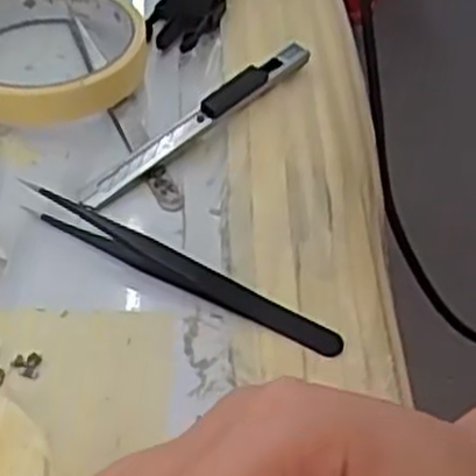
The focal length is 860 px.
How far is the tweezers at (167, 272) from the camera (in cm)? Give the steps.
Edges: (25, 186), (342, 345)
Real size across the view ≈ 12.9 cm
Size in the image = √((342 − 25)² + (345 − 186)²) = 355 px
Distance = focal length × real size ÷ size in the image = 860 × 12.9 ÷ 355 = 31.3 cm
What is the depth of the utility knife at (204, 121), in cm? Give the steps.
Edges: (83, 203), (303, 47)
Real size across the view ≈ 11.2 cm
Size in the image = √((303 − 83)² + (203 − 47)²) = 270 px
Distance = focal length × real size ÷ size in the image = 860 × 11.2 ÷ 270 = 35.7 cm
